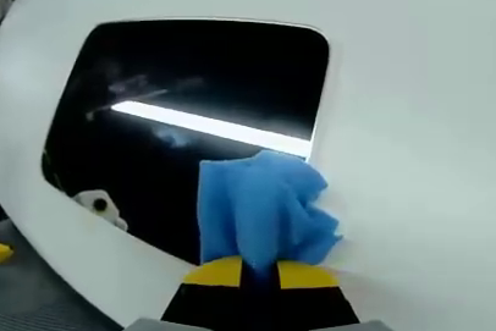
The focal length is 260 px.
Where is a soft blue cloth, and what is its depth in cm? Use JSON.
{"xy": [258, 214], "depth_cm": 10.2}
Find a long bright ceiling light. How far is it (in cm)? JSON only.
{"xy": [290, 144], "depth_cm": 13.9}
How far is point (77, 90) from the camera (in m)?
0.197
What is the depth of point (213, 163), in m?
0.123
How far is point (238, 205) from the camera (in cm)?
10.7
